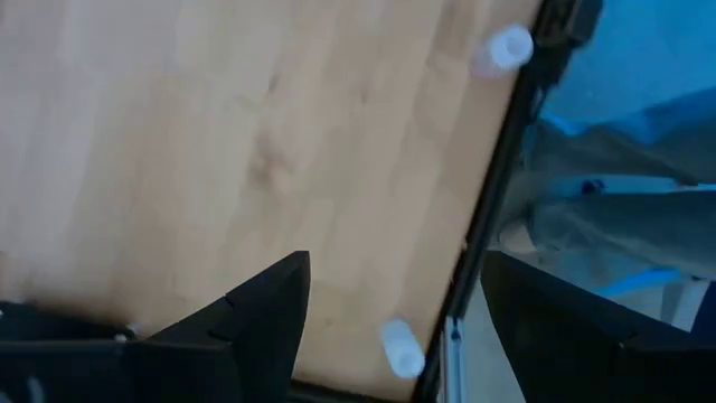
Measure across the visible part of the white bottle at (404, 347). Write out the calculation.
Actual size ≈ 3.1 cm
Edge pixels: (387, 356), (417, 341)
Size in pixels = sqrt((417 - 387)^2 + (356 - 341)^2) = 34 px
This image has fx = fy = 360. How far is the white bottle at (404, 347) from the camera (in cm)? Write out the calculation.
Distance from the camera = focal length * actual size / size in pixels = 360 * 3.1 / 34 = 32.8 cm
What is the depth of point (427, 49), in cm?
36.6
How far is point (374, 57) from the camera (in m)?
0.36
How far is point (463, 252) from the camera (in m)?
0.40
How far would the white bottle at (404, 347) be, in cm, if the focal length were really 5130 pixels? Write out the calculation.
Distance from the camera = focal length * actual size / size in pixels = 5130 * 3.1 / 34 = 467.7 cm
